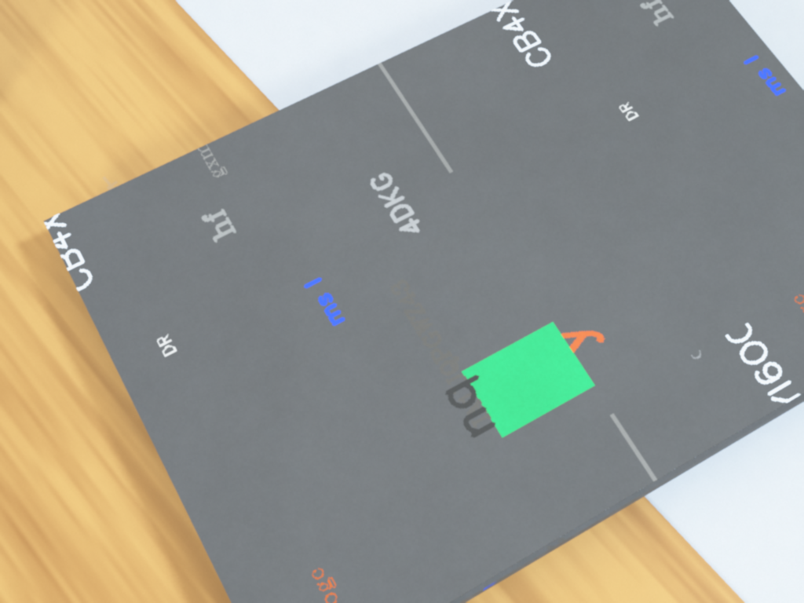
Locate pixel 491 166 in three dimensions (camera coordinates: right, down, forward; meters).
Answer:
(0.021, -0.032, 0.249)

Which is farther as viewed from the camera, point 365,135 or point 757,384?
point 365,135

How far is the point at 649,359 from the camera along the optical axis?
0.23 meters

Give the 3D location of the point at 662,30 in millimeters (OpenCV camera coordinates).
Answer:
(65, -68, 265)

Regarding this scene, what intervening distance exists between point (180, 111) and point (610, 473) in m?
0.14

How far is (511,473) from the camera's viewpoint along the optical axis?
222 mm

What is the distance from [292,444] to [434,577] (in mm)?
40

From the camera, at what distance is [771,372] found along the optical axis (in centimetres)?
23.1

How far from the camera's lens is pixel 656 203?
246 millimetres

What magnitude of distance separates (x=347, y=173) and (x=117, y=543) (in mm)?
97

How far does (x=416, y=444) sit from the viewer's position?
224mm

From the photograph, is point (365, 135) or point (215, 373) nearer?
point (215, 373)

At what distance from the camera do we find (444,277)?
239 mm

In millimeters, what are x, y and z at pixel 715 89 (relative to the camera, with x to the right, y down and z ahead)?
(76, -52, 258)

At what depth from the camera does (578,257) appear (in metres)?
0.24

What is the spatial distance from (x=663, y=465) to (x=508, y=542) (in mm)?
37

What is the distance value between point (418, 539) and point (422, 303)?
0.05m

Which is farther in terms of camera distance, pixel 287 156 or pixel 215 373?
pixel 287 156

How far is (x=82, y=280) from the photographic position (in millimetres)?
237

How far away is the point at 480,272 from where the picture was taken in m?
0.24

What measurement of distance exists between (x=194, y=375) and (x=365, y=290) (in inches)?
1.65
